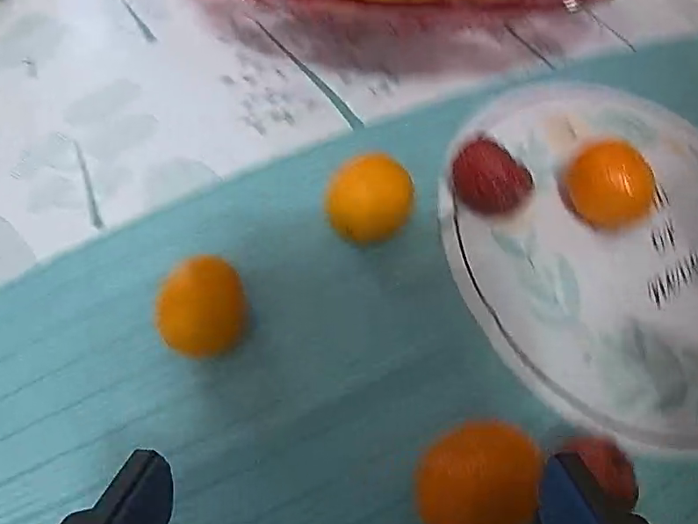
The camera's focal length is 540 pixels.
> Is the width of the small red fruit at (491, 181) above 2 inches?
No.
